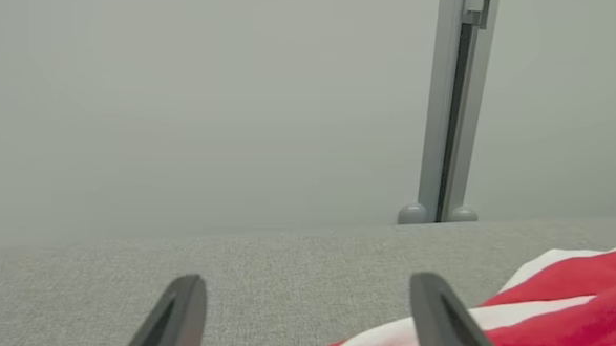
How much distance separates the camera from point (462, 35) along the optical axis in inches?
25.63

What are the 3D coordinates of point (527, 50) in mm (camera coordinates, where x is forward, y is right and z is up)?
(641, 266, 147)

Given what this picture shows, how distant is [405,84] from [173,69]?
0.926ft

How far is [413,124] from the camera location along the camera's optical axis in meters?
0.681

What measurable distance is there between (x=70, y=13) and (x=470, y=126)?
0.495 metres

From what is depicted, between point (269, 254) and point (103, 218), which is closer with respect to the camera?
point (269, 254)

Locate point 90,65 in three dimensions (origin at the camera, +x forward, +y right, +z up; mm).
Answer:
(629, -253, 124)

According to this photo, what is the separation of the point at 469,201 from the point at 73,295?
1.809 feet

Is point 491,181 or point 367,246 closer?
point 367,246

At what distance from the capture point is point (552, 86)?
0.657 m

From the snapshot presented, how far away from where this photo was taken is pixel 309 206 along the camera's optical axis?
715 millimetres

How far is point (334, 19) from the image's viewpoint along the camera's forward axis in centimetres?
63.0

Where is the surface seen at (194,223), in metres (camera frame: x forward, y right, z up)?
(0.711, -0.155, -0.071)

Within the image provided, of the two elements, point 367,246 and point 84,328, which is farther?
point 367,246

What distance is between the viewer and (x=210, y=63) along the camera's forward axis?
63.8 centimetres

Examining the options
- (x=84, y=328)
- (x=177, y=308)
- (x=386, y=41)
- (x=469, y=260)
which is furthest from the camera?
(x=386, y=41)

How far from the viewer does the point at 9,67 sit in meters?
0.624

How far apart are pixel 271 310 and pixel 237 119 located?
1.355 feet

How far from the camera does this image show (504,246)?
0.355 m

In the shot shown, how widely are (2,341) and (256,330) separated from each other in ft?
0.446

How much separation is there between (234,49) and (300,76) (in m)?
0.083

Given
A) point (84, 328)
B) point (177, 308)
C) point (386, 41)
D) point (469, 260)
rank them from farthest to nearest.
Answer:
point (386, 41) → point (469, 260) → point (84, 328) → point (177, 308)

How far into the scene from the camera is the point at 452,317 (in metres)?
0.090
